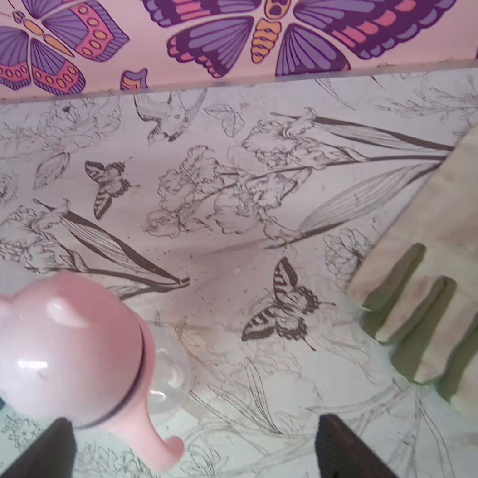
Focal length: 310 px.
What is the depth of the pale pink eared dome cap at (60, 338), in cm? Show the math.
Real span ≈ 7.0 cm
Endpoints: (42, 280), (86, 423)
Apparent span = √((86 - 42)² + (423 - 280)²) = 150 px
Distance from the camera = focal length × real span / apparent span = 310 × 7.0 / 150 = 14.5 cm
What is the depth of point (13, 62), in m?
0.486
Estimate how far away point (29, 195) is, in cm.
42.1
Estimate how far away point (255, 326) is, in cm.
29.8
